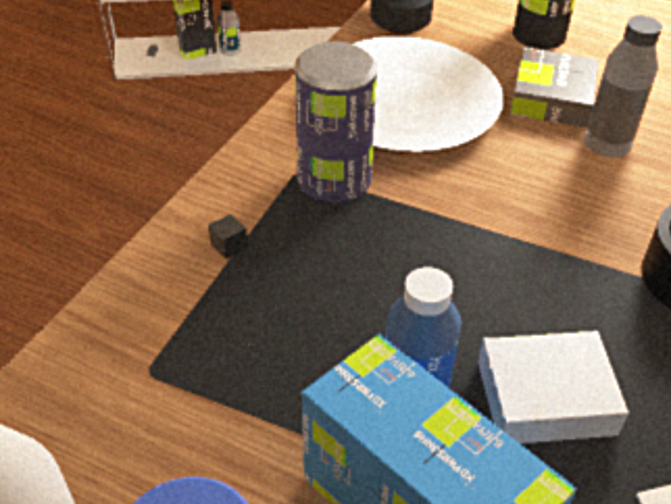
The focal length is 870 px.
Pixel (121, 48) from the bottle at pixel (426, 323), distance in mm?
2053 millimetres
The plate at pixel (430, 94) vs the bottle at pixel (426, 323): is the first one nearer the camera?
no
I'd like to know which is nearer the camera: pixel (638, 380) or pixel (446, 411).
pixel (446, 411)
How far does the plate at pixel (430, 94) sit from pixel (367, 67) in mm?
197 millimetres
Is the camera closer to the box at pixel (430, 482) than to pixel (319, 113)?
yes
